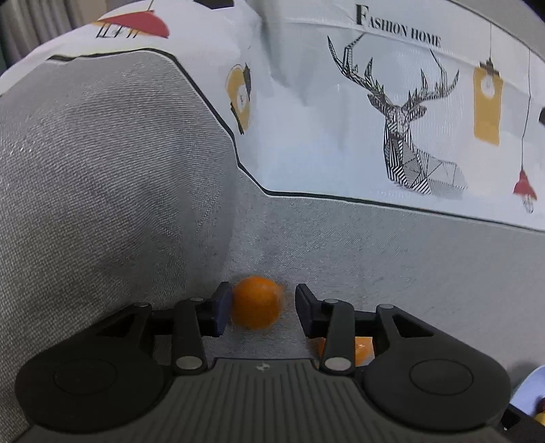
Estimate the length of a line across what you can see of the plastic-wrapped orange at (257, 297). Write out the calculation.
Physical span ≈ 3.5 cm
Opposite edges: (255, 329), (260, 276)
Span in pixels = √((260 - 255)² + (329 - 276)²) = 53 px
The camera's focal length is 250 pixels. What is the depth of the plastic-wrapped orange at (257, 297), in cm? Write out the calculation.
Depth = focal length × physical span / span in pixels = 250 × 3.5 / 53 = 16.5 cm
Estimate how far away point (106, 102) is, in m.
0.087
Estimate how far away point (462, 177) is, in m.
0.251
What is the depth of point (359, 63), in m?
0.247
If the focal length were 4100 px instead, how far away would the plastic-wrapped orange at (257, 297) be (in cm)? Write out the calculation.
Depth = focal length × physical span / span in pixels = 4100 × 3.5 / 53 = 270.8 cm
